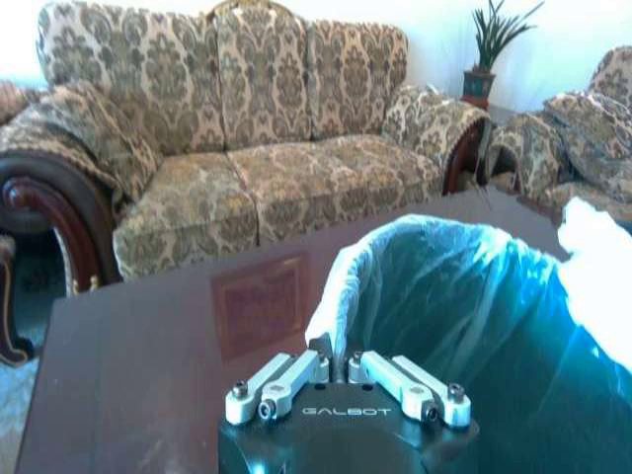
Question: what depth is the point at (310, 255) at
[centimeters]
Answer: The point at (310, 255) sits about 99.0 centimeters away.

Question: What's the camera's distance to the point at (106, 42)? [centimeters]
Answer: Close to 146.9 centimeters.

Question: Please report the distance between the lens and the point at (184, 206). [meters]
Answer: It's about 1.281 meters away.

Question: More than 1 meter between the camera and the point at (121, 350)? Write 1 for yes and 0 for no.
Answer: 0

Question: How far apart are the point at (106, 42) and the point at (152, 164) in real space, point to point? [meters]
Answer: roughly 0.486 meters

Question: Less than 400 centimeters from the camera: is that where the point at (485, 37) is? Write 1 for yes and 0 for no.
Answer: 1

